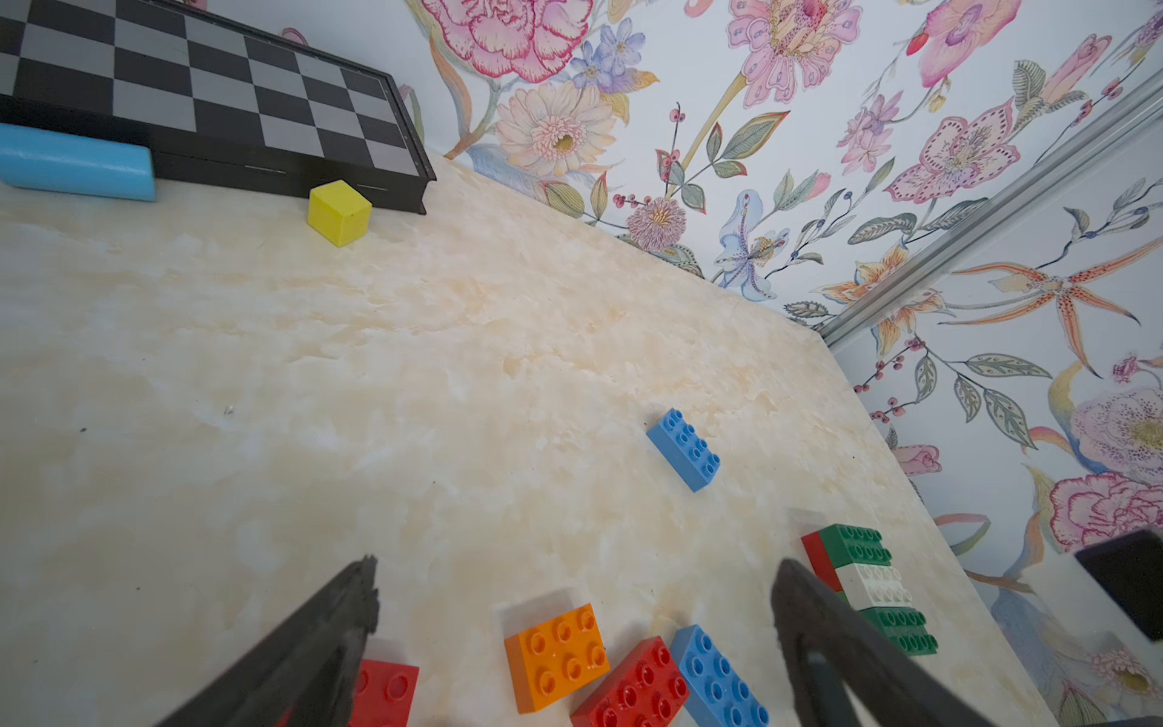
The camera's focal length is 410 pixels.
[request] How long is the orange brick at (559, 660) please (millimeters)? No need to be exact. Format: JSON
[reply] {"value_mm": 50}
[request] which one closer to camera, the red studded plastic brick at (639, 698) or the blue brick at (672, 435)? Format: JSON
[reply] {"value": "red studded plastic brick"}
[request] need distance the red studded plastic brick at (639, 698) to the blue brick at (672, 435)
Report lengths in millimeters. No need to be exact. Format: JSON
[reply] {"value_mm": 180}
